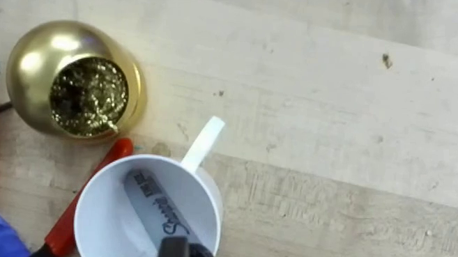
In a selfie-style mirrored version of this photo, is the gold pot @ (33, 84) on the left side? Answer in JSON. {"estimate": "no"}
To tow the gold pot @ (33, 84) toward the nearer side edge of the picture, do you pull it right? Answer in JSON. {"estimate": "no"}
